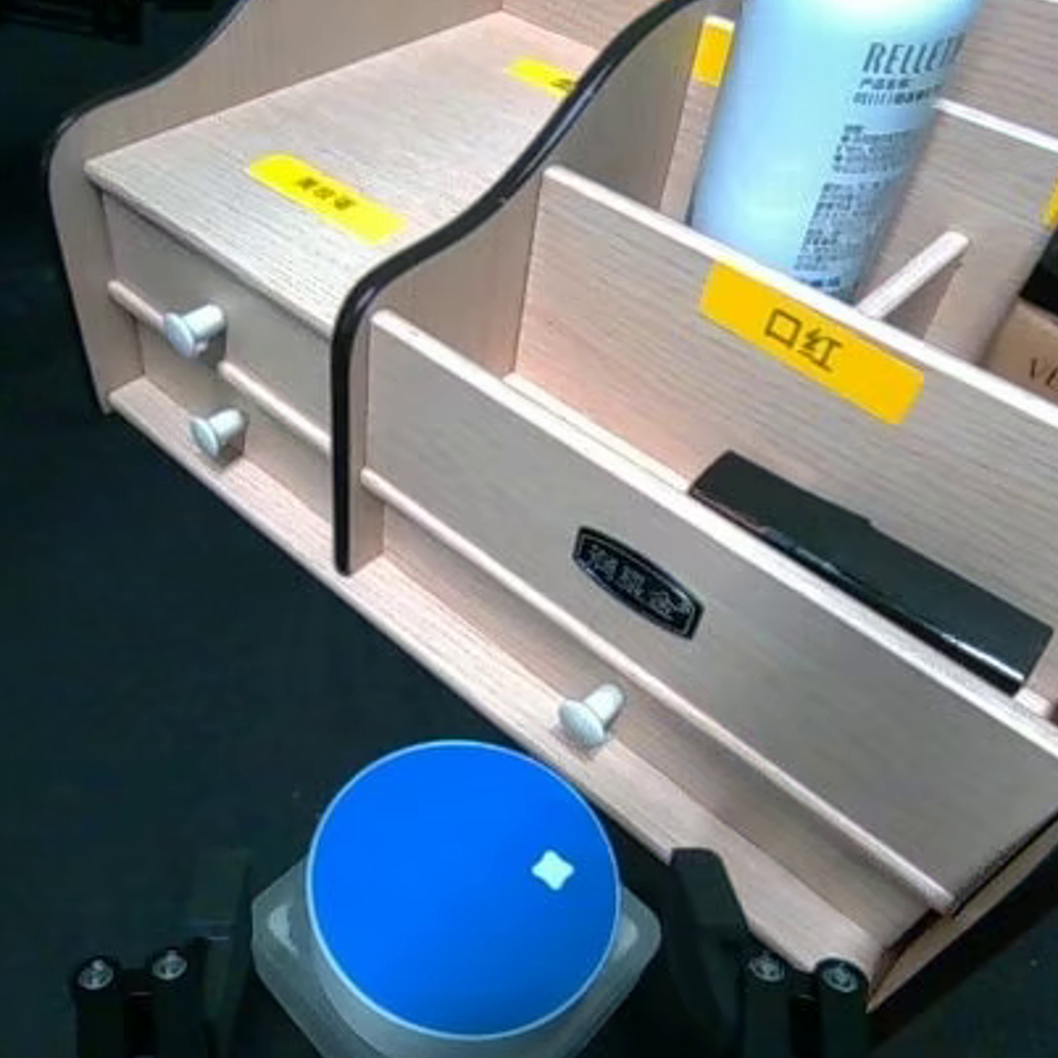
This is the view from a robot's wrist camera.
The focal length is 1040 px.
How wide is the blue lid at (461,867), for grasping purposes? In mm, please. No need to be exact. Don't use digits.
Fifty-two millimetres
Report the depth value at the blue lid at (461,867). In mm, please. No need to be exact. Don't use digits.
One hundred seventy-eight millimetres
